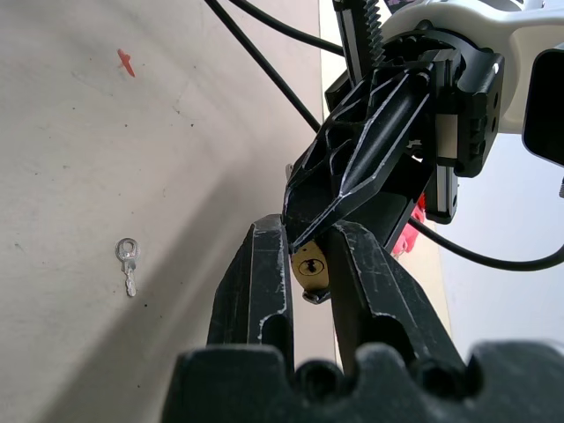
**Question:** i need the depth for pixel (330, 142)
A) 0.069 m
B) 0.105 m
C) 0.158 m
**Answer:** B

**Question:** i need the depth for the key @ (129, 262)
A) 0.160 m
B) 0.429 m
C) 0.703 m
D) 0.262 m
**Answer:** A

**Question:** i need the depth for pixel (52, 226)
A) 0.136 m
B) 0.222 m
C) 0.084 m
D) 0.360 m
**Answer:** A

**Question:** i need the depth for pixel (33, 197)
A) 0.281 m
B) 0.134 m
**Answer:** B

